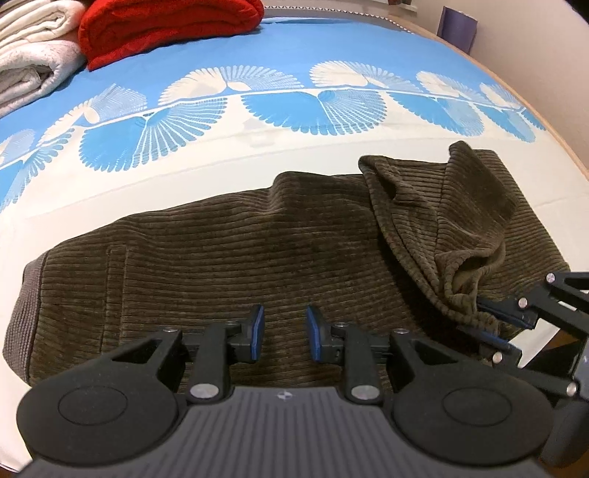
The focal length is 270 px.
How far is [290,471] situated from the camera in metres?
0.04

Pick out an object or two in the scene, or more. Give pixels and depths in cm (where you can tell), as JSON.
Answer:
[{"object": "folded red blanket", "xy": [164, 25]}, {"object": "bed sheet", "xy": [258, 40], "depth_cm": 63.3}]

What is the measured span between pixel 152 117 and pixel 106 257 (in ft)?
1.05

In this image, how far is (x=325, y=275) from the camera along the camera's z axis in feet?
0.72

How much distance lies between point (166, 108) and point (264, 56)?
1.033 ft

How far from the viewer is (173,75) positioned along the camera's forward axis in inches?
19.29

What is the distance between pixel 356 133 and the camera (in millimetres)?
402

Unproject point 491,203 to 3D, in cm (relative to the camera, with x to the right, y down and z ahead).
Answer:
(24.7, -5.3, 26.2)

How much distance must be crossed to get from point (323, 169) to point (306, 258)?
0.17 m

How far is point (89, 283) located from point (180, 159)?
0.22 m

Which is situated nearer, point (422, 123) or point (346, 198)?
point (346, 198)

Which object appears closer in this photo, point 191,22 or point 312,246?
point 312,246

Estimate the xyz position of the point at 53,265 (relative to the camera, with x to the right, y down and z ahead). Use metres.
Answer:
(-0.211, 0.017, 0.179)

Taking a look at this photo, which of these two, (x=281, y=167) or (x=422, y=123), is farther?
(x=422, y=123)

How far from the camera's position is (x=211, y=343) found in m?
0.09

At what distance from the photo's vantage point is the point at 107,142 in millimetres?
361

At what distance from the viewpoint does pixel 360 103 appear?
46.0 centimetres

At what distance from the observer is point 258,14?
622 millimetres
